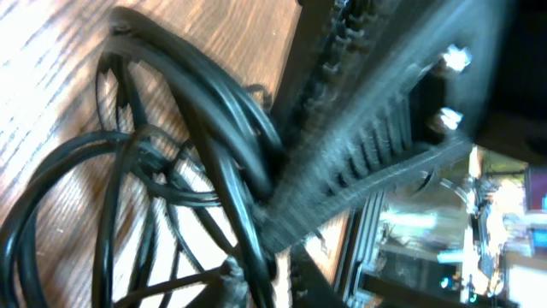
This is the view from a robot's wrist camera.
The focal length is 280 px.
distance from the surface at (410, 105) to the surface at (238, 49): 18.8 centimetres
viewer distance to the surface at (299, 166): 6.9 centimetres
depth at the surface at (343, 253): 35.7 centimetres
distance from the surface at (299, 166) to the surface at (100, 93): 14.7 centimetres
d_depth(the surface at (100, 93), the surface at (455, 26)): 9.9 centimetres
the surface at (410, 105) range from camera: 8.0 centimetres
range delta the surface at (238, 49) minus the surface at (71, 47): 8.6 centimetres
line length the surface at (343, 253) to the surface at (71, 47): 34.2 centimetres
